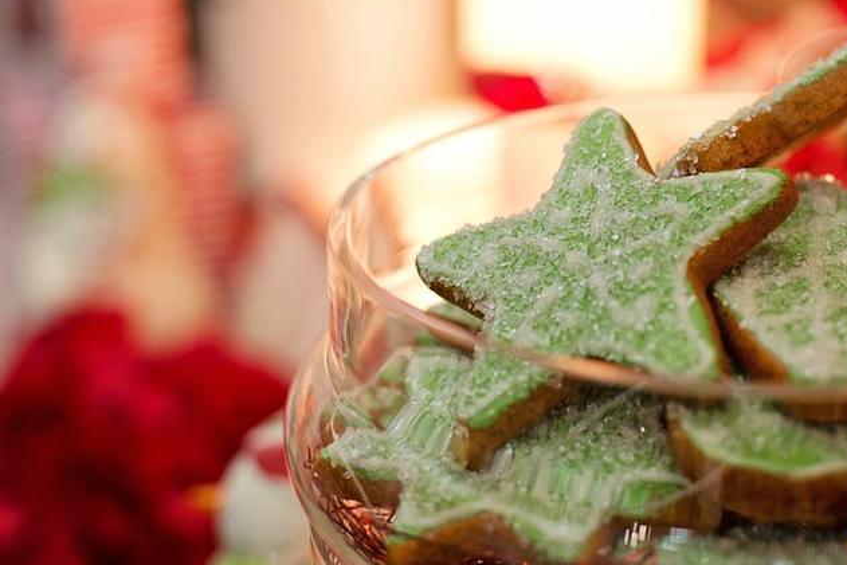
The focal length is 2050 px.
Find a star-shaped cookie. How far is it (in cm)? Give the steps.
Position in the image: (600, 273)
Endpoints: (463, 399), (777, 171)
Apparent size = √((777 − 463)² + (399 − 171)²) = 388 px
Physical size ≈ 6.4 cm
Distance = focal length × physical size / apparent size = 2050 × 6.4 / 388 = 33.8 cm
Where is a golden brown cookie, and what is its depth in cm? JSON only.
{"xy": [800, 106], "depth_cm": 36.5}
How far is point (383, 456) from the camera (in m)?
0.34
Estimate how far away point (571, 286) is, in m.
0.34
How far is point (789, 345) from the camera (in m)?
0.32
